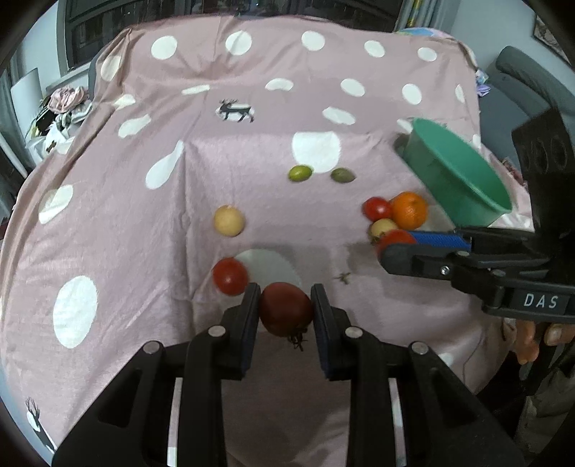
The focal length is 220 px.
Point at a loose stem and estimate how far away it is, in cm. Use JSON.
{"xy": [342, 277], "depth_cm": 18.6}
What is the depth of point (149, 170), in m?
0.227
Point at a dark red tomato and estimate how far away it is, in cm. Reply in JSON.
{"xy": [285, 308], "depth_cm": 10.4}
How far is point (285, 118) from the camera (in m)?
0.344
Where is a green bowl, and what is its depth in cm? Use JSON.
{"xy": [456, 172], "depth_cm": 18.7}
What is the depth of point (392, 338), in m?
0.153
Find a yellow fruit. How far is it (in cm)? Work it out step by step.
Location: (229, 220)
Endpoints: (229, 205), (229, 237)
Span in the image = 237 - 205 = 32 px
Physical span ~ 2.7 cm
Distance = focal length * physical span / span in the image = 220 * 2.7 / 32 = 18.6 cm
